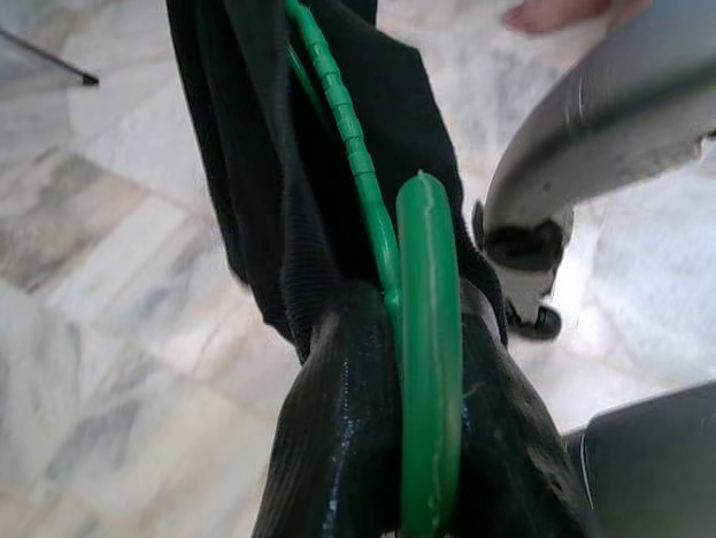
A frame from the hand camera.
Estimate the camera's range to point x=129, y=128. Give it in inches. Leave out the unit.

42.4

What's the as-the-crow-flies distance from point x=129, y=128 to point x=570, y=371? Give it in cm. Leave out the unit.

106.2

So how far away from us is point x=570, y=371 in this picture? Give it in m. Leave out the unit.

0.766

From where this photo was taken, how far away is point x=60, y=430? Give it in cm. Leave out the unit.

86.5

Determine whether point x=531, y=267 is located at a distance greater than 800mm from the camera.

nope

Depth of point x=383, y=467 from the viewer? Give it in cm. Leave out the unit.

5.6

